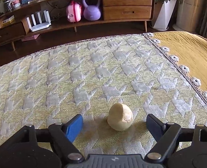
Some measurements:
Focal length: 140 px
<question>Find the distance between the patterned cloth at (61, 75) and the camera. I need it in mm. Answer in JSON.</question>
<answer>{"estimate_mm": 227}</answer>
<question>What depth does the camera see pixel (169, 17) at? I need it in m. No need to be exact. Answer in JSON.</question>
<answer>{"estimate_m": 1.29}</answer>
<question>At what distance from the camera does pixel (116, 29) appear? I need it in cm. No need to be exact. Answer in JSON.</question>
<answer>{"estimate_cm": 135}</answer>
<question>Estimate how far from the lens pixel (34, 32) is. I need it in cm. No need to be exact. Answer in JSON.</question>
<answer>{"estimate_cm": 128}</answer>
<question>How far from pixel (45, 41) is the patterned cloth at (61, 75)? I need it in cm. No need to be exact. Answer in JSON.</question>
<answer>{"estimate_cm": 139}</answer>
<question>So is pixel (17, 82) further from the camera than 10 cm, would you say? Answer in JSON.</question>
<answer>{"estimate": true}</answer>
